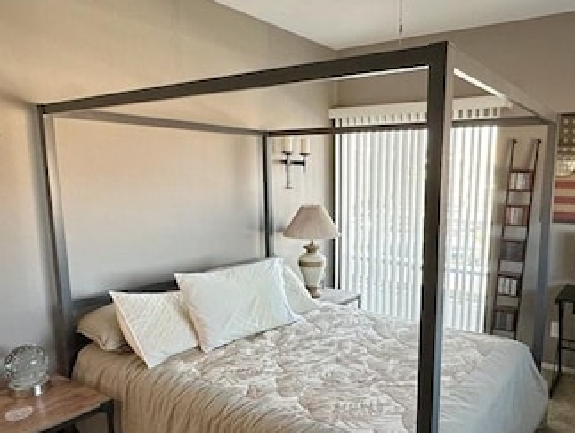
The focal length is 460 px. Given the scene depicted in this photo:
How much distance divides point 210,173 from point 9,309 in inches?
58.1

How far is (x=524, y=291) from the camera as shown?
11.2ft

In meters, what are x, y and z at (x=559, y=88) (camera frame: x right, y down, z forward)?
(2.05, -0.95, 3.25)

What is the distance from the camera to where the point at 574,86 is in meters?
3.19

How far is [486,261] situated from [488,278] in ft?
0.48

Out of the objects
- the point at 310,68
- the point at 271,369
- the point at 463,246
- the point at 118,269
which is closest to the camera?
the point at 310,68

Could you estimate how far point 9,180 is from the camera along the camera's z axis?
2.53m

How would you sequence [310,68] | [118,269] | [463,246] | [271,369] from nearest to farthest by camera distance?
1. [310,68]
2. [271,369]
3. [118,269]
4. [463,246]

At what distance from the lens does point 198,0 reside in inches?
129

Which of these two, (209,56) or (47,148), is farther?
(209,56)

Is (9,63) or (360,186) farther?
(360,186)

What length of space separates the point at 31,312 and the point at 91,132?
1.03 meters

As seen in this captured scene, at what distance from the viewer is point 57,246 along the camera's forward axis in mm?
2631

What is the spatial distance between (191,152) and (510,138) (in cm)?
240

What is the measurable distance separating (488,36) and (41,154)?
10.4 feet

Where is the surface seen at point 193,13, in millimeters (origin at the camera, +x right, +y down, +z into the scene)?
(-567, -1302, 3255)

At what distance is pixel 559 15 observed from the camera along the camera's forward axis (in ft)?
10.5

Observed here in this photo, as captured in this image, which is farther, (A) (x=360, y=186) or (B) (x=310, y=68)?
(A) (x=360, y=186)

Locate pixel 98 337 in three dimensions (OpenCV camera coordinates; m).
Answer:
(-0.97, 0.66, 2.58)

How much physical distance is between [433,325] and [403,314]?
308 centimetres

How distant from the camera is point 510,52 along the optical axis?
3455 mm

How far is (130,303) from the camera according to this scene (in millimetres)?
2555

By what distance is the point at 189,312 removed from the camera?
2.64 meters
